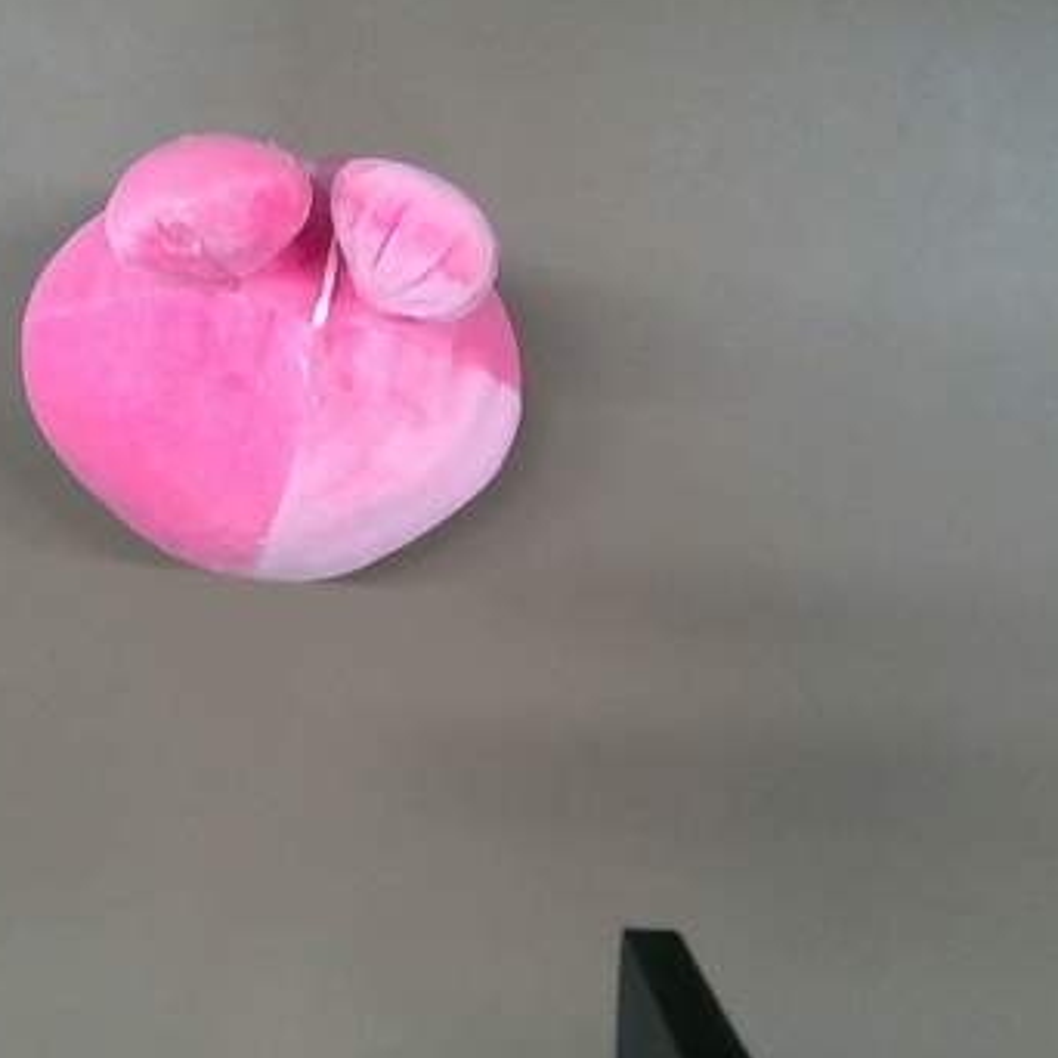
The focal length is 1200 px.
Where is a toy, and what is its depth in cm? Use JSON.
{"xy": [273, 348], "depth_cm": 37.4}
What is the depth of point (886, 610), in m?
0.549
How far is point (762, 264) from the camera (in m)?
0.516
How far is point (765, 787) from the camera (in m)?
0.565
